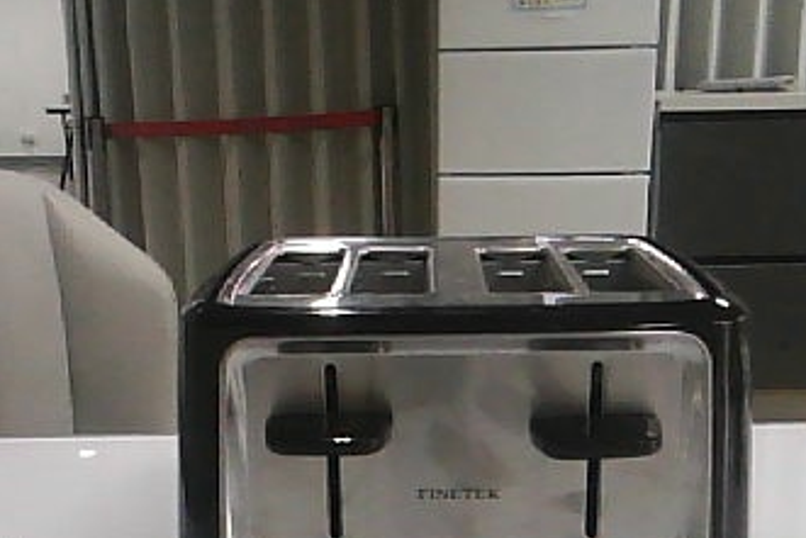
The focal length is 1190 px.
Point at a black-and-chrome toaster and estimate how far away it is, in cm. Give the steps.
Pixel: (485, 434)
Edges: (181, 449), (746, 449)
Size in pixels = 746 - 181 = 565 px
True size: about 24.8 cm
Depth = focal length * true size / size in pixels = 1190 * 24.8 / 565 = 52.2 cm
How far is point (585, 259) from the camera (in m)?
0.65
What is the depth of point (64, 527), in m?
0.76
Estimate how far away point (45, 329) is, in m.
1.62
